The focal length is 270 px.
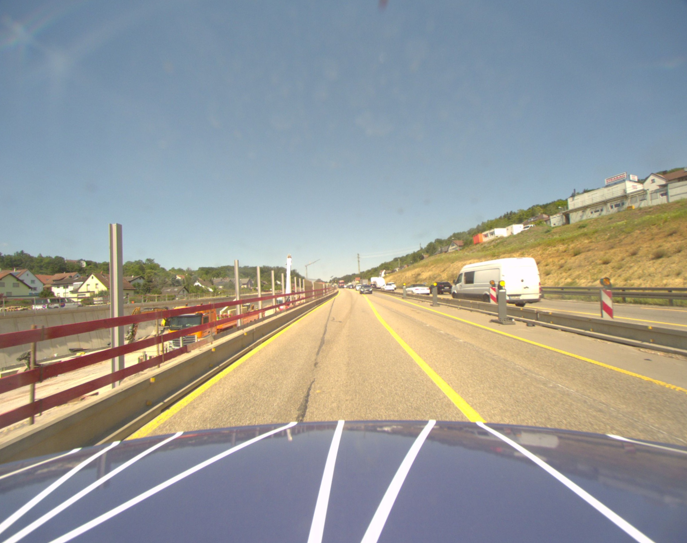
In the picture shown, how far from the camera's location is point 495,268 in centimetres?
1400

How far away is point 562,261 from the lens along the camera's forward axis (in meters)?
27.3

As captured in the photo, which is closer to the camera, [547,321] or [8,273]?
[547,321]

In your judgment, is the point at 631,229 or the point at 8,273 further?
the point at 8,273

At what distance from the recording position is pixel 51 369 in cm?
2202

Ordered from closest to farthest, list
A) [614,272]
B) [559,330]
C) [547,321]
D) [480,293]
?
[559,330] → [547,321] → [480,293] → [614,272]

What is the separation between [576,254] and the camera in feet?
88.1

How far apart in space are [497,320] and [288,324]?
8227 millimetres

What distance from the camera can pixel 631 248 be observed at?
71.6ft

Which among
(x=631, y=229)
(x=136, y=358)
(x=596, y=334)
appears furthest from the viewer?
(x=631, y=229)

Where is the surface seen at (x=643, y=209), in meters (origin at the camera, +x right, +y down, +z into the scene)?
(44.73, -9.15, 40.95)

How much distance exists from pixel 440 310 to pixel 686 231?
19998 millimetres

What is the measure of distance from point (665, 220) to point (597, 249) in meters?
4.45

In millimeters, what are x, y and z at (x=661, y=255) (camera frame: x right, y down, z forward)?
(21788, -1056, 18640)

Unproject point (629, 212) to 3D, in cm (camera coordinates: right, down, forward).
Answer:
(4372, -890, 4197)

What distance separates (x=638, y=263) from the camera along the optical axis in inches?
770

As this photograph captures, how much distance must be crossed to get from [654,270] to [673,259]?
1.18m

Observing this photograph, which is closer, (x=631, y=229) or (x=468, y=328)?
(x=468, y=328)

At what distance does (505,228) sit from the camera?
7492 cm

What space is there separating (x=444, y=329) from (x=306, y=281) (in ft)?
153

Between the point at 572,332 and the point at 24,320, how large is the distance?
1515 inches

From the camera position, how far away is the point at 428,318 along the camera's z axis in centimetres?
1165

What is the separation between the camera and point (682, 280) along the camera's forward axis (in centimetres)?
1564
